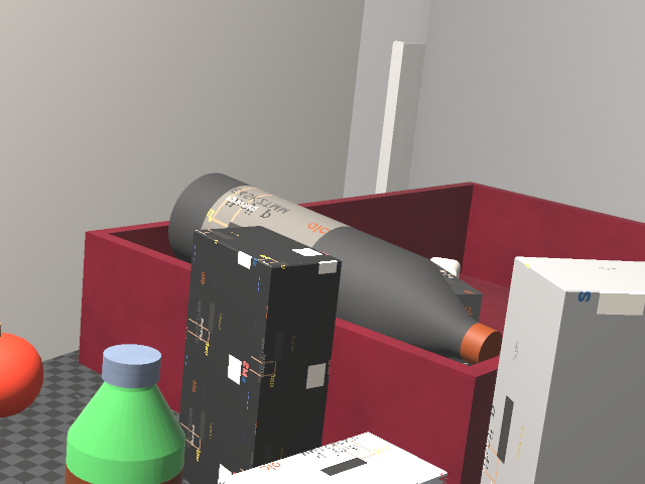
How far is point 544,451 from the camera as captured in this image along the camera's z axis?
0.533 metres

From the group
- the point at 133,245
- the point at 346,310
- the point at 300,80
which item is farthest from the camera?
the point at 300,80

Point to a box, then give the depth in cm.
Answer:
[255, 350], 66.5 cm

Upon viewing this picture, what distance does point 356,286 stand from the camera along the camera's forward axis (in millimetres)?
795

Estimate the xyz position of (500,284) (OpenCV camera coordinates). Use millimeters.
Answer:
(223, 54, 1332)

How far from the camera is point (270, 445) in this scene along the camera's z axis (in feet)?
2.233

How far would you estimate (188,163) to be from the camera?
1.463m

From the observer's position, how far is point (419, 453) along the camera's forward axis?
0.699m

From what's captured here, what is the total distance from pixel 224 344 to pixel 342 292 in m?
0.137

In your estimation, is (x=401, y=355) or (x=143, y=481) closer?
(x=143, y=481)

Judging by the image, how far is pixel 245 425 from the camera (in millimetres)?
679

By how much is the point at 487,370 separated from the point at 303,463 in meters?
0.141

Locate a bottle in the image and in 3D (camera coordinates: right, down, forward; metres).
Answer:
(126, 426), at (-0.100, 0.094, 0.541)

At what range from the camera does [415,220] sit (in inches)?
49.70

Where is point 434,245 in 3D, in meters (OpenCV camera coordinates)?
(0.138, 0.004, 1.307)

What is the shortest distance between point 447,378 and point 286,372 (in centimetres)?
10.3

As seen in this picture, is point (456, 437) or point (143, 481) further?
point (456, 437)

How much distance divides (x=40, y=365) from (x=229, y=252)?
223 mm

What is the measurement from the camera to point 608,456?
1.781 ft
